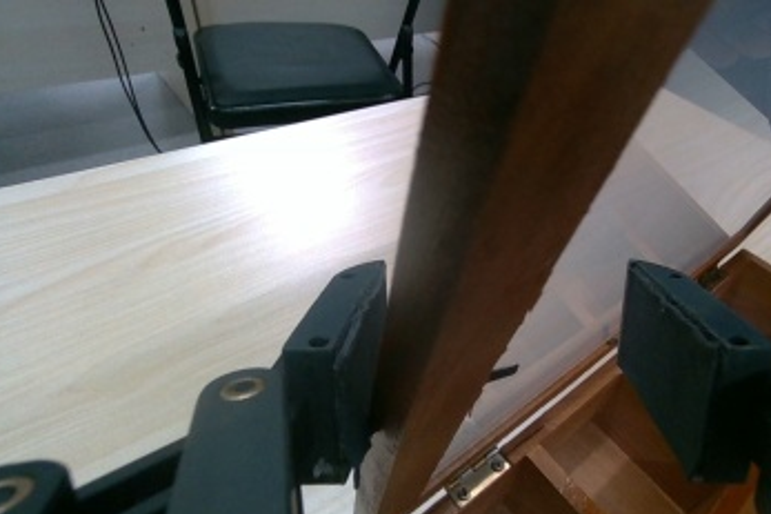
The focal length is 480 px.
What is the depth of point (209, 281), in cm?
28.0
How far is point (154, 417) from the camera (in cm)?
21.9
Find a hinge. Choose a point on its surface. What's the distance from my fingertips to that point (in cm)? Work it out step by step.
Where the fingertips would meet: pixel (501, 299), depth ≈ 11.4 cm
Hinge: pixel (485, 472), depth ≈ 16.8 cm
Forward = object depth - fingertip depth = 16.8 - 11.4 = 5.4 cm
Right of the fingertips ≈ -0.1 cm
Down from the fingertips ≈ 6.4 cm
Straight-line distance = sqrt(forward^2 + right^2 + down^2) = sqrt(5.4^2 + (-0.1)^2 + 6.4^2) = 8.4 cm
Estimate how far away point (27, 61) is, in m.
1.083
